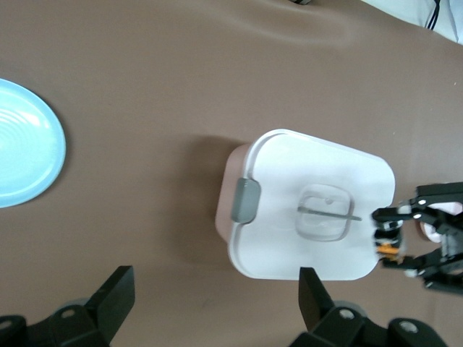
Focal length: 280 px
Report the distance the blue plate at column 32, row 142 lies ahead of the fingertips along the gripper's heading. 264 mm
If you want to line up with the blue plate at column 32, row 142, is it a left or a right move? left
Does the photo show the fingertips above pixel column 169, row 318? yes
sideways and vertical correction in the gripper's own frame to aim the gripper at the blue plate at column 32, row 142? left 294 mm and up 91 mm
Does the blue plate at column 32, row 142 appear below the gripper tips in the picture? no
